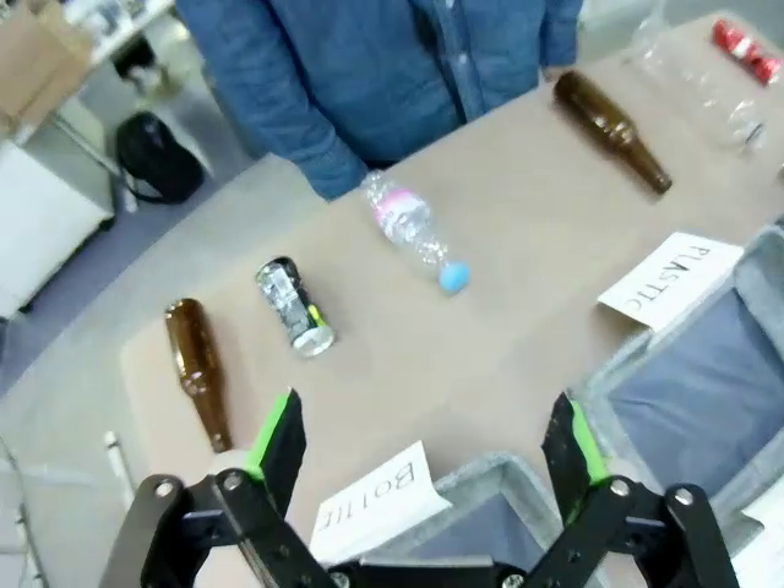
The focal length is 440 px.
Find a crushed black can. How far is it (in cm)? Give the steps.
Location: (278, 281)
Edges: (268, 262), (320, 352)
Apparent span = √((320 − 268)² + (352 − 262)²) = 104 px
Physical span ≈ 12.1 cm
Distance = focal length × physical span / apparent span = 440 × 12.1 / 104 = 51.2 cm
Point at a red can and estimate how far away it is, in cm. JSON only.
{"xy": [730, 37], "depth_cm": 46.3}
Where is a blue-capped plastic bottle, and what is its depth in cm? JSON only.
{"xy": [404, 214], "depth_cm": 48.1}
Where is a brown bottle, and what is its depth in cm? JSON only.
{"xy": [578, 94], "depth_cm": 48.9}
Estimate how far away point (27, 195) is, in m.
1.57
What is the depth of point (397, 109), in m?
0.57
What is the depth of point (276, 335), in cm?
52.6
